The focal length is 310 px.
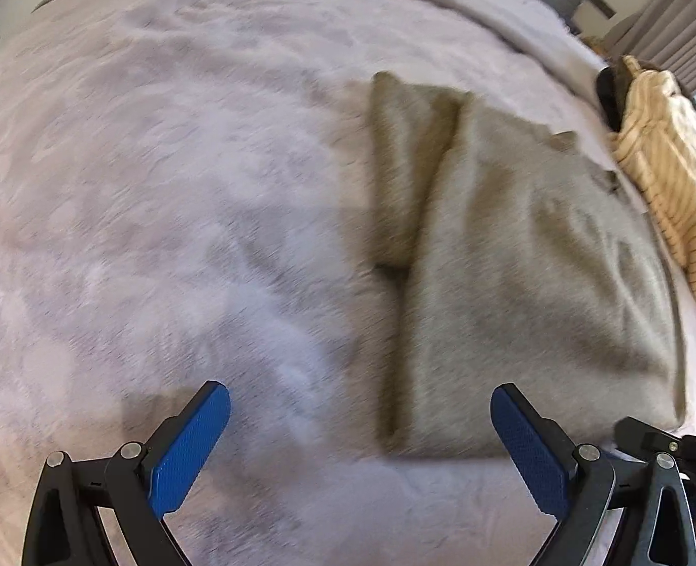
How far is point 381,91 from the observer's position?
0.212 meters

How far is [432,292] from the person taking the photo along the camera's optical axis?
0.162m

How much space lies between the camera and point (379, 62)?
0.226 meters

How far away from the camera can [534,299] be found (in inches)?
6.81

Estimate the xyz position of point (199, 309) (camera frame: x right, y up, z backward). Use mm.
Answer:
(-69, -12, -132)

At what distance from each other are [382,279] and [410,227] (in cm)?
3.9

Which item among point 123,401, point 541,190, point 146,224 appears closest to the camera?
point 123,401

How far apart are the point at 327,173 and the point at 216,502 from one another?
186 mm

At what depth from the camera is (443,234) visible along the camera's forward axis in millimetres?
176

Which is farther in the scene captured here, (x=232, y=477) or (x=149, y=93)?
(x=149, y=93)

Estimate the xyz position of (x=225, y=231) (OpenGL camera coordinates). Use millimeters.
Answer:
(-61, 26, -145)

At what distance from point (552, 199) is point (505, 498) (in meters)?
0.234

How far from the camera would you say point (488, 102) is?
0.831ft

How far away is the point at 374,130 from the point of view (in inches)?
7.77

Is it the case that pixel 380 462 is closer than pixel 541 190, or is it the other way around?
pixel 380 462

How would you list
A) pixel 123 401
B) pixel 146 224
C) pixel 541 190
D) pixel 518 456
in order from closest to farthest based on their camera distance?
pixel 518 456 < pixel 123 401 < pixel 146 224 < pixel 541 190

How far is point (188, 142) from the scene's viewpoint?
0.158 metres

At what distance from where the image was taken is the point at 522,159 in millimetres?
226

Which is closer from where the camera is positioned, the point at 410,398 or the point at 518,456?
the point at 518,456

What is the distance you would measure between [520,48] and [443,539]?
661 millimetres

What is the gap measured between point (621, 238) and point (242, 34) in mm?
424

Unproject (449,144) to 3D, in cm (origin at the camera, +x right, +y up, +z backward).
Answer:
(7.8, 10.7, -21.4)

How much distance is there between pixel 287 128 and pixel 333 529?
228 mm
